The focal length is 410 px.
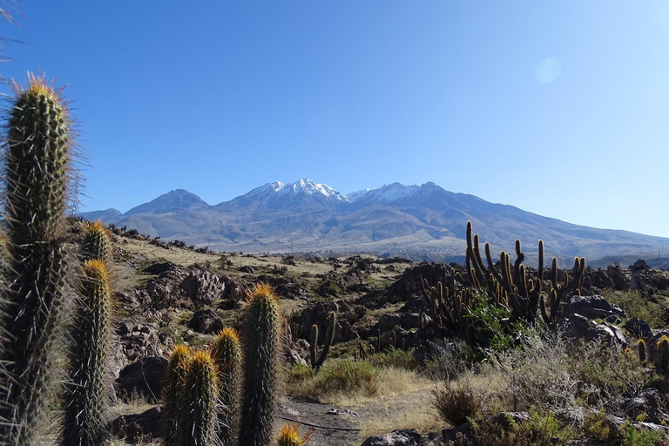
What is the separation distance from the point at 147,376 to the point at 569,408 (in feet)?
23.8

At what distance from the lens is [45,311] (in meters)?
2.97

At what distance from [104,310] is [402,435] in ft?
12.4

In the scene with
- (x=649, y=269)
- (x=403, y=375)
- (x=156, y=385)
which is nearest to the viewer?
(x=156, y=385)

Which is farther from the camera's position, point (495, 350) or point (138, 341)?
point (138, 341)

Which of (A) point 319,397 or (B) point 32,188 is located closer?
(B) point 32,188

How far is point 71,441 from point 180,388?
1.22m

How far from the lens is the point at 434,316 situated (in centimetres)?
1287

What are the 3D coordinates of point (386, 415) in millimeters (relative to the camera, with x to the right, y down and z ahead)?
(925, 3442, 7297)

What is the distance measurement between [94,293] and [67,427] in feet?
4.26

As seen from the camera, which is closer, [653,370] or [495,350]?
[653,370]

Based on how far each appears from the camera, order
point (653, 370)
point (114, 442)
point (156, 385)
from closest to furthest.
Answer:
point (114, 442)
point (653, 370)
point (156, 385)

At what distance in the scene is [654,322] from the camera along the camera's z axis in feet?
44.0

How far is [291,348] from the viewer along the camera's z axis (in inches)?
492

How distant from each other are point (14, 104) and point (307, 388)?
8105mm

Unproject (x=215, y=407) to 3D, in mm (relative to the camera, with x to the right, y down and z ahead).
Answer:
(-1124, 1742, 3867)

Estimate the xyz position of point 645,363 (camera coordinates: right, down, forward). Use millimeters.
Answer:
(5190, 2351, 6836)

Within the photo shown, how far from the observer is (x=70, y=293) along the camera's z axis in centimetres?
319

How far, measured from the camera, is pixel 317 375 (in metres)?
10.0

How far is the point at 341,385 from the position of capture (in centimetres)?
912

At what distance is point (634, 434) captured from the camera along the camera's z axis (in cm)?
376

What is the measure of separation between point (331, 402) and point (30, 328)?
6.74 meters

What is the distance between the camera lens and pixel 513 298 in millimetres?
9844
